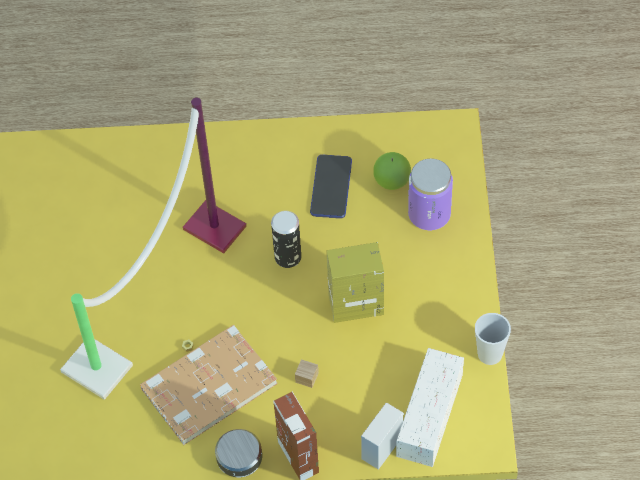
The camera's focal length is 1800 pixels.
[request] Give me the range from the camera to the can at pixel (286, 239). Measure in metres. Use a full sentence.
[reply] The distance between the lens and the can at pixel (286, 239) is 3.42 meters.
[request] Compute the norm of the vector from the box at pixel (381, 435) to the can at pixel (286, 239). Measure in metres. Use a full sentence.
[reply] The can at pixel (286, 239) lies at a distance from the box at pixel (381, 435) of about 0.44 meters.
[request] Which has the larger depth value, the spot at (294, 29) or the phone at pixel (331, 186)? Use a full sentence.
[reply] Between the spot at (294, 29) and the phone at pixel (331, 186), the greater distance from the camera belongs to the spot at (294, 29).
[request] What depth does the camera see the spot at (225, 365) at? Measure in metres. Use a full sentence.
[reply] From the lens, the spot at (225, 365) is about 3.39 meters away.
